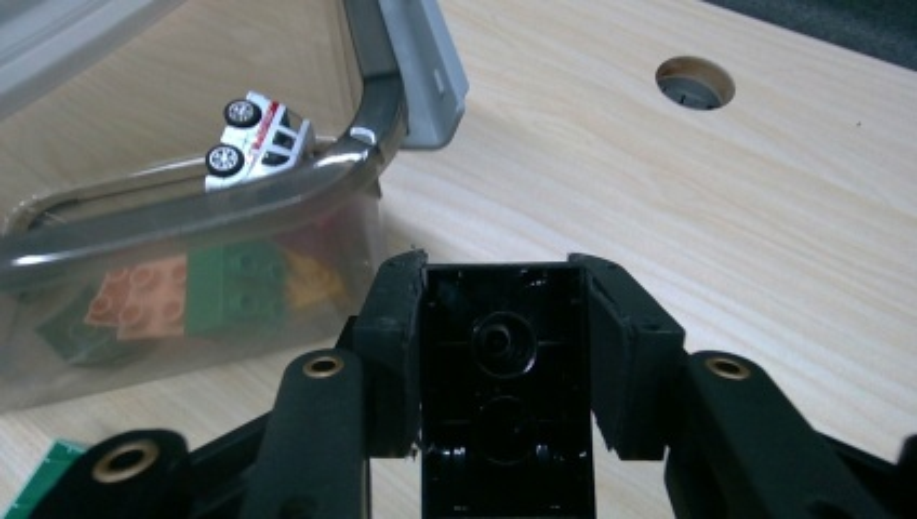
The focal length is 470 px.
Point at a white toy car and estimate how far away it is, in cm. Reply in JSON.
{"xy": [269, 135], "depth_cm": 22.7}
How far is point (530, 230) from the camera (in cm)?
25.1
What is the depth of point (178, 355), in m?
0.207
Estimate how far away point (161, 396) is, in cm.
21.3
